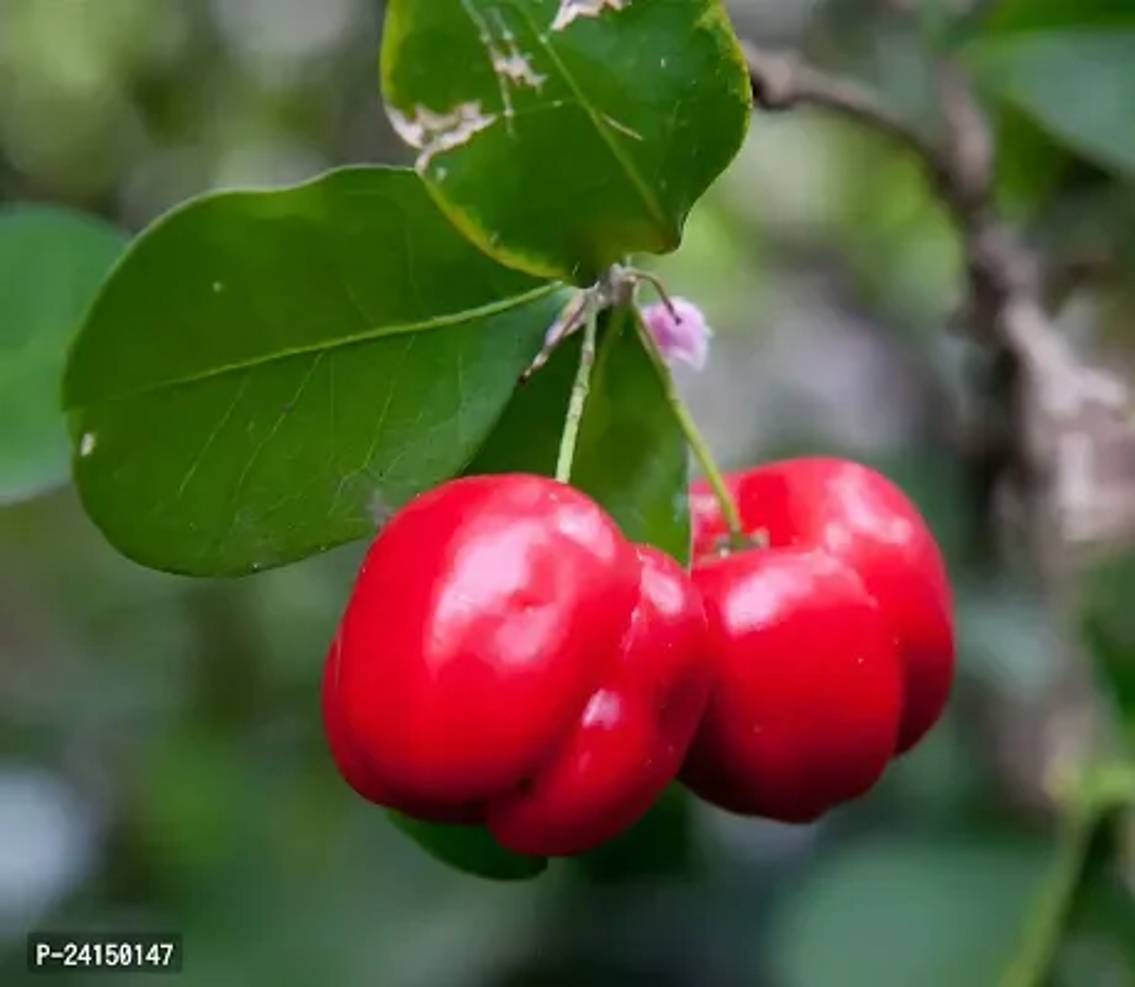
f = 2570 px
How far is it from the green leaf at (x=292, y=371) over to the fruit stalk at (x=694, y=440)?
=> 2.7 cm
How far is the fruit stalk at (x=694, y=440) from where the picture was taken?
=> 16.6 cm
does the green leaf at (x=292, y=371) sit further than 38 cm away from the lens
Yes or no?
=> No
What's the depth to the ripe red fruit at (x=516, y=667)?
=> 14.6 cm
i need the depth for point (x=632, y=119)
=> 15.2 cm
